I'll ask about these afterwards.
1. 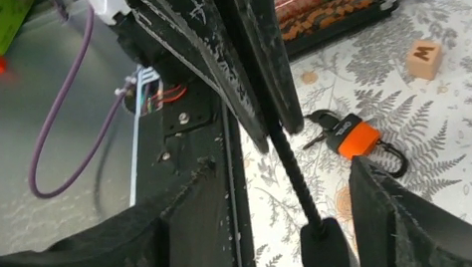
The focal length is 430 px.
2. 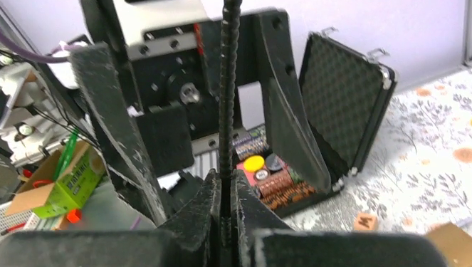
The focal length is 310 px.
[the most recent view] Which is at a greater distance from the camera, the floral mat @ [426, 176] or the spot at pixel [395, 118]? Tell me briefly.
The spot at pixel [395, 118] is further.
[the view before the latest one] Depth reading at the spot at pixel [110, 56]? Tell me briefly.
Approximately 0.720 m.
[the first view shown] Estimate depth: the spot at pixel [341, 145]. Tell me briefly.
It's 0.447 m away.
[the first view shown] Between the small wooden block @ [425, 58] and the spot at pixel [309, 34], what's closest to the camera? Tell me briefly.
The small wooden block @ [425, 58] is nearer.
